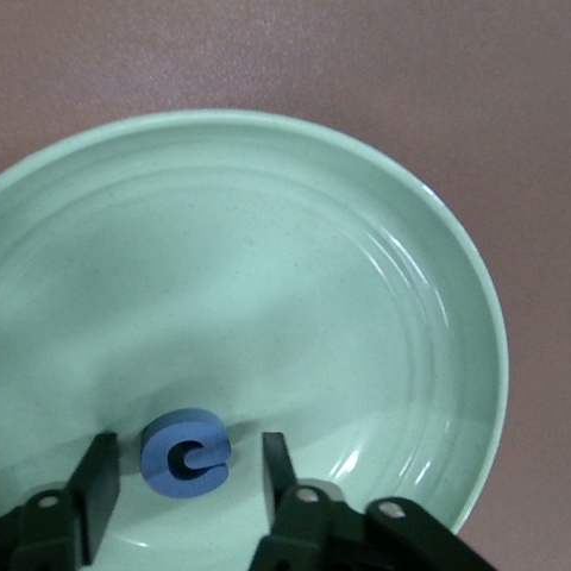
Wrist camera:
Left or right: which way must the jaws travel to line up with the mint green plate at pixel [244, 267]? Reply in plain English.
Easy: right.
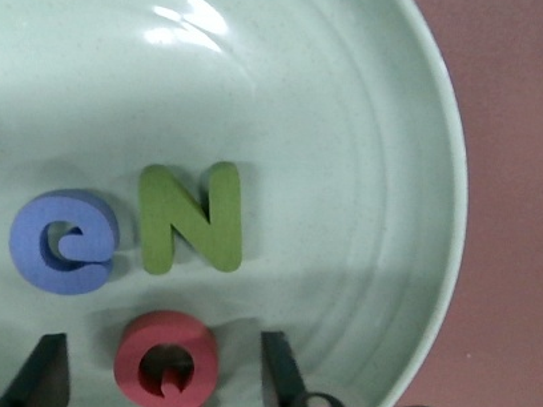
Left or right: which way must the jaws travel to line up with the mint green plate at pixel [12, 25]? Reply in plain English.
Easy: left.
